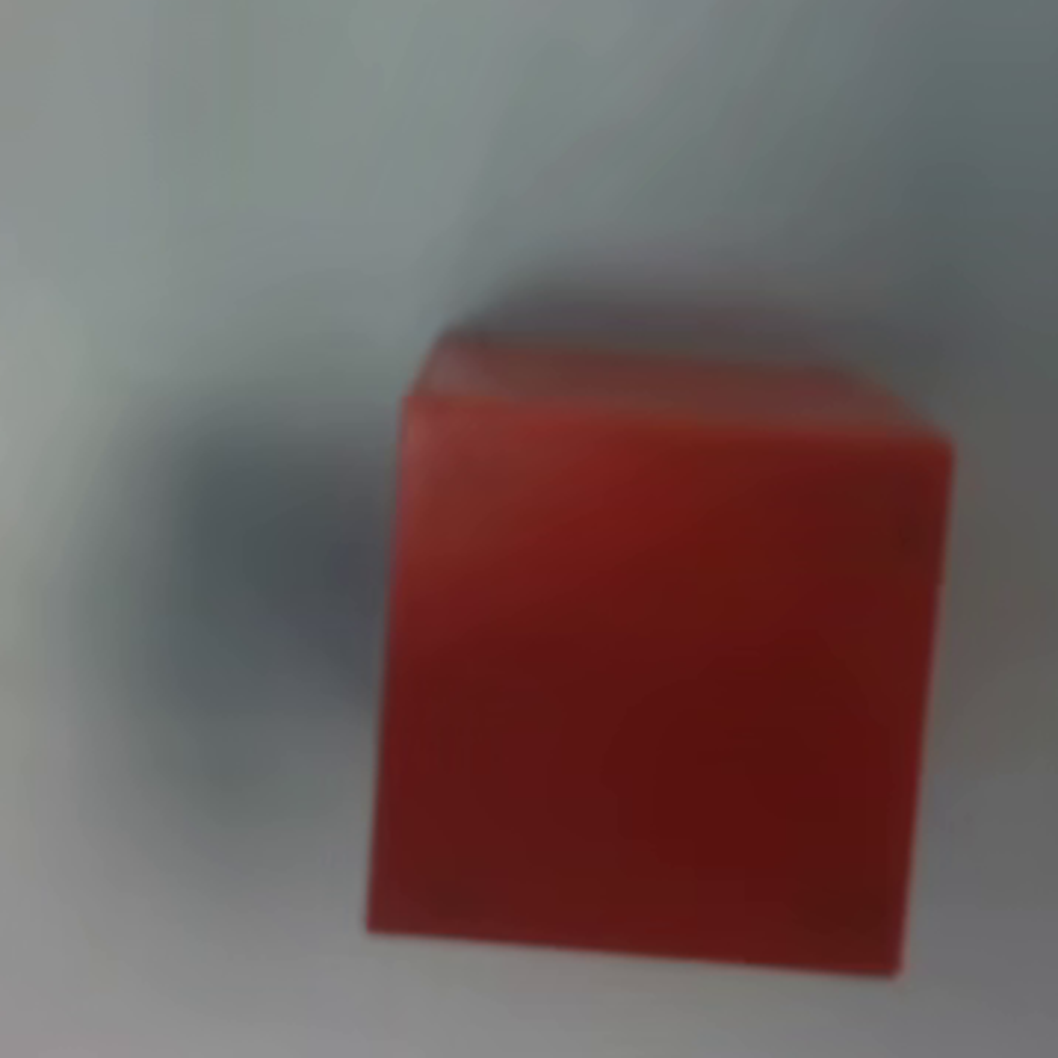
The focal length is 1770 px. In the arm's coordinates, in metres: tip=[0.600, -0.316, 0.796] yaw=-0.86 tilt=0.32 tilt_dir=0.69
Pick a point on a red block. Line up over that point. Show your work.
Red block: pixel (657, 648)
Spot straight below the gripper: (562, 757)
Offset right in the image ≈ 0.007 m
Offset up in the image ≈ 0.008 m
Image right, in the arm's axes = (cos(yaw), sin(yaw)) = (cos(-0.86), sin(-0.86)) = (0.652, -0.758)
Image up, in the arm's axes = (-sin(yaw), cos(yaw)) = (0.758, 0.652)
Move = offset right × image right + offset up × image up = 0.007 × (0.652, -0.758) + 0.008 × (0.758, 0.652) = (0.011, 0.000) m
Target = tip + move = (0.600, -0.316) + (0.011, 0.000) = (0.611, -0.316) m
Distance to move = √(0.011² + 0.000²) = 0.011 m
Lined up already (within 0.02 m)? 0.011 < 0.02, so yes
